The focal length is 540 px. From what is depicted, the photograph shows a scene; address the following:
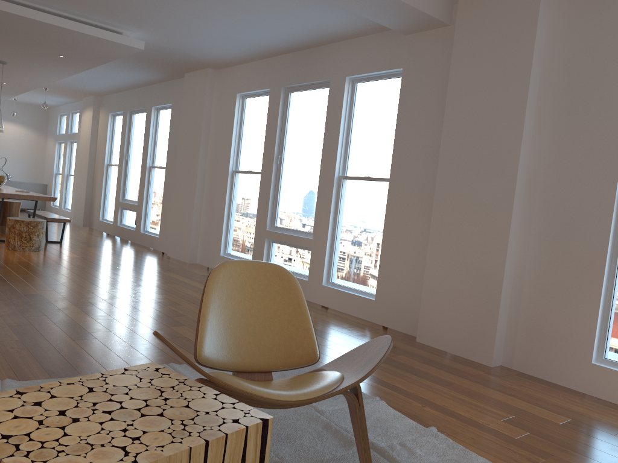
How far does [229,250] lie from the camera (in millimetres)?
7055

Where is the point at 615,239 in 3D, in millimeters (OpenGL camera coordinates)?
(1977, -53, -3454)

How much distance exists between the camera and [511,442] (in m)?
2.58

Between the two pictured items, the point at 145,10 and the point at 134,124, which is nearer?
the point at 145,10

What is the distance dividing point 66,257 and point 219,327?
5182 mm

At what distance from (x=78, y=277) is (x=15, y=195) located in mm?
2502

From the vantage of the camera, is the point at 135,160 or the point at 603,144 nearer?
the point at 603,144

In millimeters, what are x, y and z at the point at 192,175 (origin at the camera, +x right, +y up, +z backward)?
(-1642, 793, -7524)

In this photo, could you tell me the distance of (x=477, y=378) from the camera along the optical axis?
11.7ft

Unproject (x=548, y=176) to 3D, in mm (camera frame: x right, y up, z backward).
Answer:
(1678, 383, -3753)

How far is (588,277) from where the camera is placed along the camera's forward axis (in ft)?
11.5

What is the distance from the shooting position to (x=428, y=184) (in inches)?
179

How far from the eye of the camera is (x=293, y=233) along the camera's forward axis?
6.01 metres

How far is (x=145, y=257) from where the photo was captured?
7608 millimetres

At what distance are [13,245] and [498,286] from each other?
5.94 m

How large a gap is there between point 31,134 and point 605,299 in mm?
14055

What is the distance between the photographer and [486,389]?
334cm

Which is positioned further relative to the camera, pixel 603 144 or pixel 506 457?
pixel 603 144

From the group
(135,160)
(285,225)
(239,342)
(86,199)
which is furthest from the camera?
(86,199)

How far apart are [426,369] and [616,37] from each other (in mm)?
2496

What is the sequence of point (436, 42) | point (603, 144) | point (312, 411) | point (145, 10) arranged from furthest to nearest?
point (145, 10) → point (436, 42) → point (603, 144) → point (312, 411)

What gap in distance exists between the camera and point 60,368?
9.50 ft

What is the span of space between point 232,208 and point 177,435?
19.7 feet
